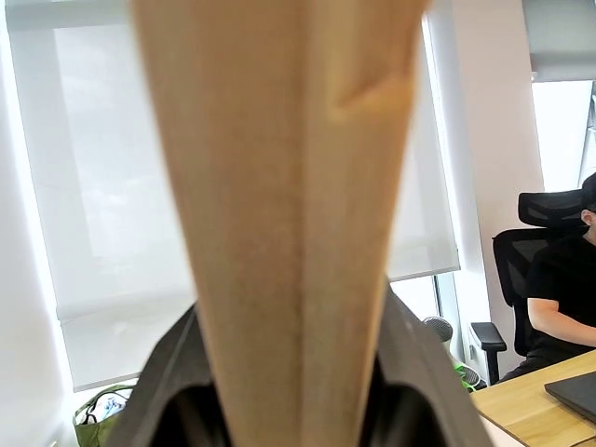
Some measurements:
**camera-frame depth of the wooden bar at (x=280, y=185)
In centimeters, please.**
4.6 centimeters

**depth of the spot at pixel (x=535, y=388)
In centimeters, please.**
59.8 centimeters

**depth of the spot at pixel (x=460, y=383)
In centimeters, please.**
5.5 centimeters

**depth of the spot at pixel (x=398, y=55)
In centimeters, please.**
4.3 centimeters

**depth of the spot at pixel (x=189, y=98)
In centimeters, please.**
4.2 centimeters

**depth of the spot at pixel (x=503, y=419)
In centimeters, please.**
53.3 centimeters

